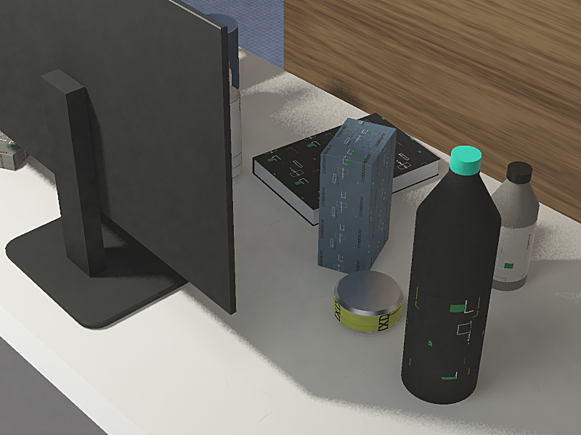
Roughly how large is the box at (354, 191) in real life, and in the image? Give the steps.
Real size ≈ 19.9 cm
Endpoints: (348, 273), (360, 120)
Size in the image = sqrt((360 - 348)^2 + (273 - 120)^2) = 153 px
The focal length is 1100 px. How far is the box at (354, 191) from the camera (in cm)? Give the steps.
Depth = focal length * real size / size in the image = 1100 * 19.9 / 153 = 143.1 cm
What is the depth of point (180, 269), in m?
1.258
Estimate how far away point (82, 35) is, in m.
1.211
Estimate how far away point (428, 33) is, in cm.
184.2
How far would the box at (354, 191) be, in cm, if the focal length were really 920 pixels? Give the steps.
Depth = focal length * real size / size in the image = 920 * 19.9 / 153 = 119.7 cm
